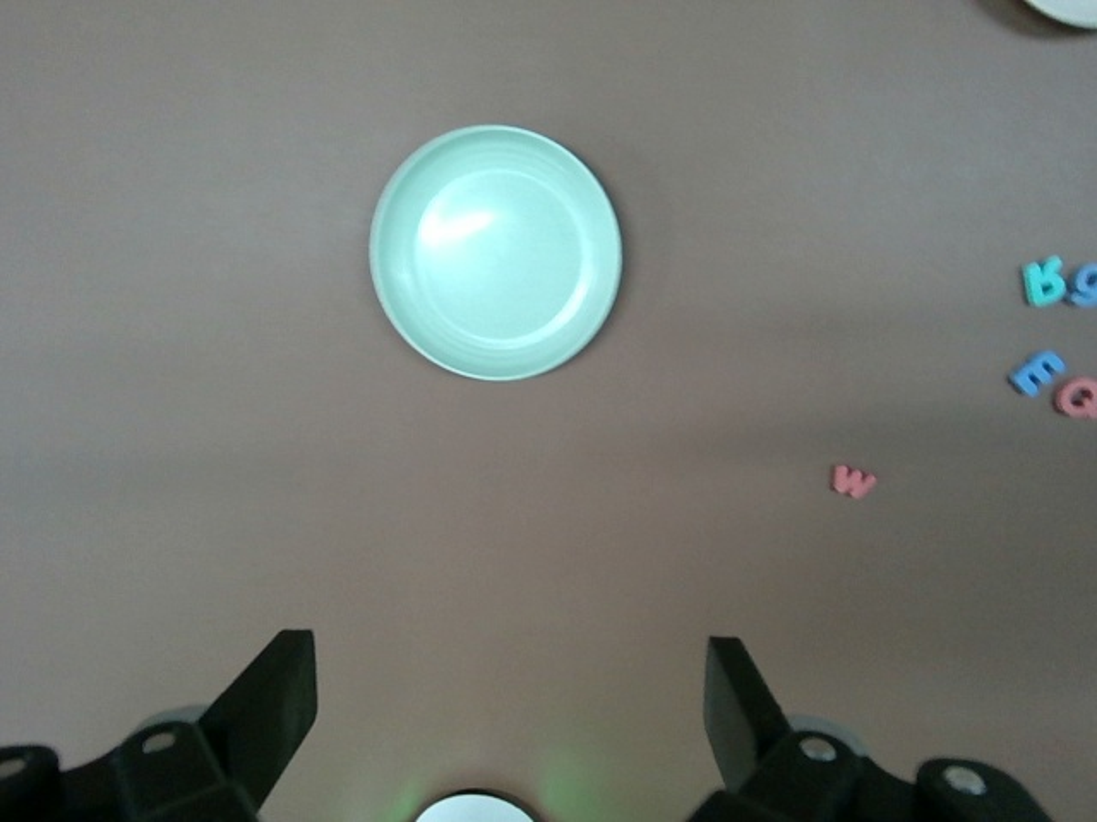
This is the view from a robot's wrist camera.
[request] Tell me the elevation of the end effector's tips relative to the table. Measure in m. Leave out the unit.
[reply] 0.428
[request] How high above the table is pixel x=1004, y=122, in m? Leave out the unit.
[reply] 0.000
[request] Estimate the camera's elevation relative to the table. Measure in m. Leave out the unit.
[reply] 0.571
